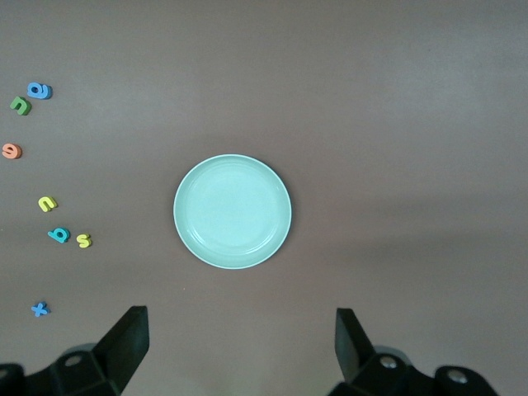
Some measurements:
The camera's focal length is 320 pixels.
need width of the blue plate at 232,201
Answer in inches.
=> Maybe 7.8 in.
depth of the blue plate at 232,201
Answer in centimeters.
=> Its depth is about 55.3 cm.
